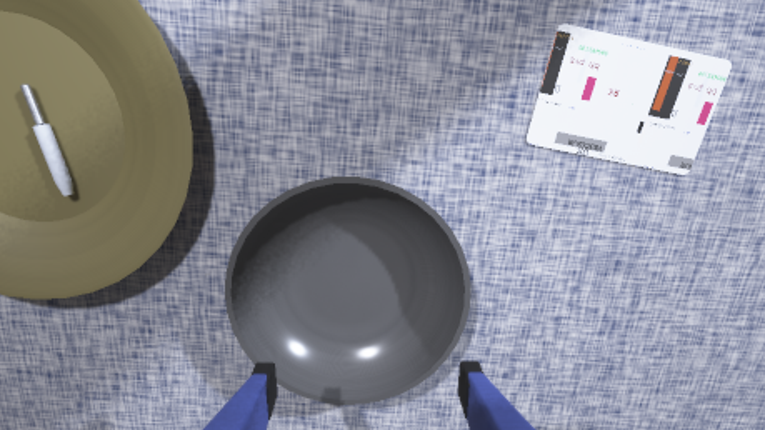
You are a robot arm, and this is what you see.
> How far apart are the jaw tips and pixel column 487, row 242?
about 11.3 cm
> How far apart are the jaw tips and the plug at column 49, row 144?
about 18.3 cm
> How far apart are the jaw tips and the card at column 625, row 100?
about 18.1 cm
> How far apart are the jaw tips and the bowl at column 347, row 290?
about 8.5 cm
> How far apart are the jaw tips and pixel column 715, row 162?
about 20.9 cm
